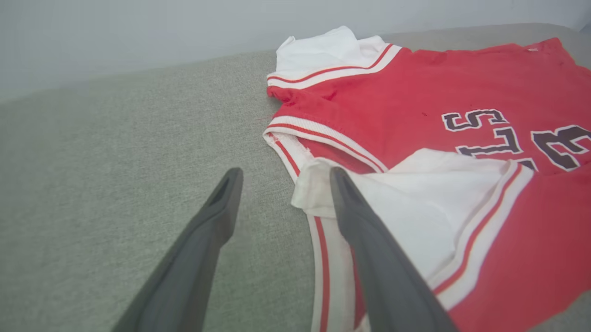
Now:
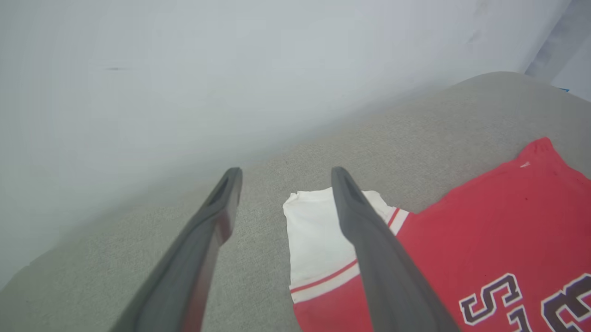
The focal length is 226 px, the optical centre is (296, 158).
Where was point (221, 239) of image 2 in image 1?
on the gripper
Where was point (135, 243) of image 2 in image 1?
[107, 92]
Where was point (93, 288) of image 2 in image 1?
[46, 126]
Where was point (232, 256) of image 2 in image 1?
[228, 109]
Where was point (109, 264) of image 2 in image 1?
[72, 108]
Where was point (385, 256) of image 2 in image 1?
on the gripper
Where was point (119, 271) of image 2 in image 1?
[81, 113]
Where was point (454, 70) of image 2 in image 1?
[497, 17]
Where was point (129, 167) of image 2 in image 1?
[117, 35]
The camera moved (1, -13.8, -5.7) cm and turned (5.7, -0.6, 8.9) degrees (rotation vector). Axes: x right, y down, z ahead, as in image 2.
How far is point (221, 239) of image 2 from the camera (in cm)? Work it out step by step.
Match in image 1: it moves with the camera, so can't triangulate
Estimated depth ≈ 8.2 cm
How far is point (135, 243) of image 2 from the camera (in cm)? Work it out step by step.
Match in image 1: (107, 92)
Lens distortion: too large to triangulate
Estimated depth ≈ 30.9 cm
